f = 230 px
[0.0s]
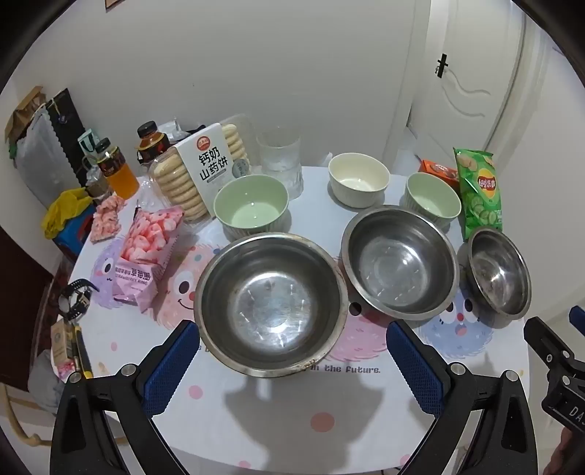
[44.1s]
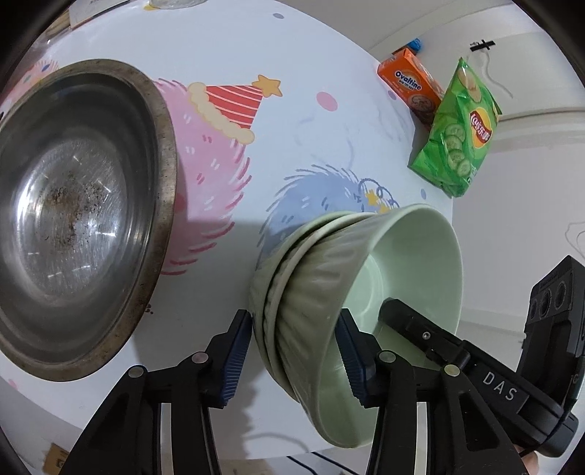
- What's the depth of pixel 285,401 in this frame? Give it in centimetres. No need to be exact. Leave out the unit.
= 18
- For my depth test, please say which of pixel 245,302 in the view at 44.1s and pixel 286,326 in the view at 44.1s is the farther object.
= pixel 245,302 in the view at 44.1s
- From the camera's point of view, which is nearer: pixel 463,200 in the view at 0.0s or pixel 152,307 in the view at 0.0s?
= pixel 152,307 in the view at 0.0s
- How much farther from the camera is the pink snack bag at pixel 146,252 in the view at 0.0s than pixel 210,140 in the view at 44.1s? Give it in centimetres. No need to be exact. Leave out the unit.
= 13
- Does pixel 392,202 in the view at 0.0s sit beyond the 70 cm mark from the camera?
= no
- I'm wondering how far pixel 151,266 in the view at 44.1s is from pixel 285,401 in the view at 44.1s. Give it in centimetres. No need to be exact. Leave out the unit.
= 17
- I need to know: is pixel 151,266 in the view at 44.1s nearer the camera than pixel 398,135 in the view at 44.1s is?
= yes
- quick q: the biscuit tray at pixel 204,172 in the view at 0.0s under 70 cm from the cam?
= yes
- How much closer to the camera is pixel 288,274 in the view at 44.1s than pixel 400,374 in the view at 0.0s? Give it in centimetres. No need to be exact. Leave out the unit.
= 15
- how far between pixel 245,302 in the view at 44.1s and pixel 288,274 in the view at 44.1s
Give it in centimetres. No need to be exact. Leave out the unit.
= 7
